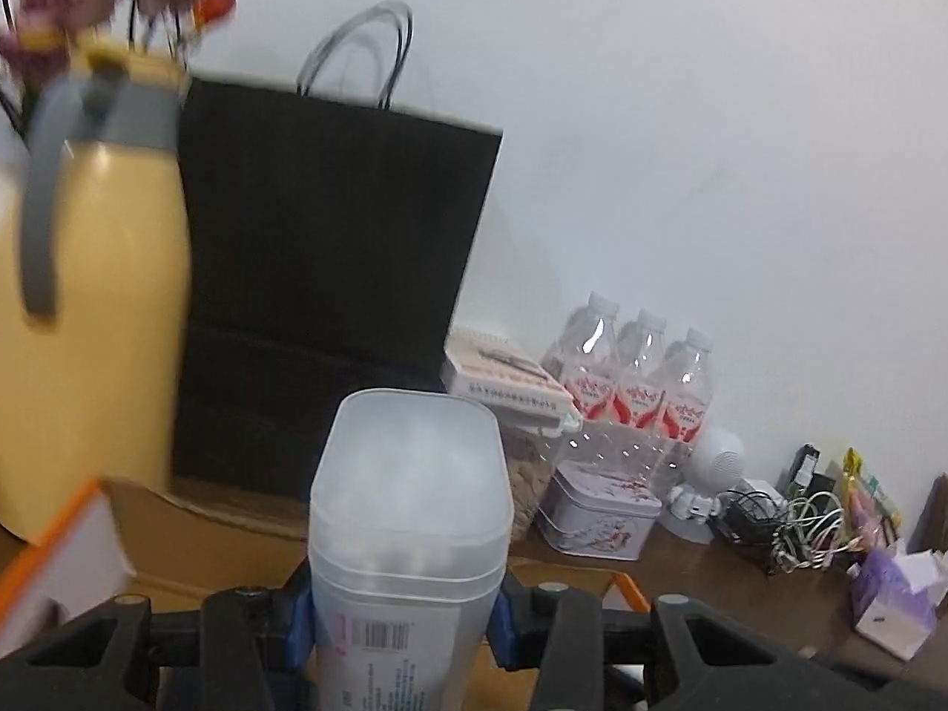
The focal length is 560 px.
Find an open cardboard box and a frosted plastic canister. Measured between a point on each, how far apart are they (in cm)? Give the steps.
Open cardboard box: at (199, 526), depth ≈ 29.3 cm
Frosted plastic canister: at (406, 526), depth ≈ 10.6 cm
Difference in the image plane ≈ 12.1 cm
Depth difference = 29.3 - 10.6 = 18.7 cm
Total distance = √(difference in the image plane² + depth difference²) = √(12.1² + 18.7²) = 22.3 cm
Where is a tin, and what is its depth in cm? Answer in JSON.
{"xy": [598, 516], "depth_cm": 47.3}
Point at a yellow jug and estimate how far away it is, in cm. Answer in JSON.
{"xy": [87, 319], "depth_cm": 26.0}
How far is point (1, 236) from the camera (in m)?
0.25
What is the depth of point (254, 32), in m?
0.41
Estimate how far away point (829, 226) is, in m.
0.52
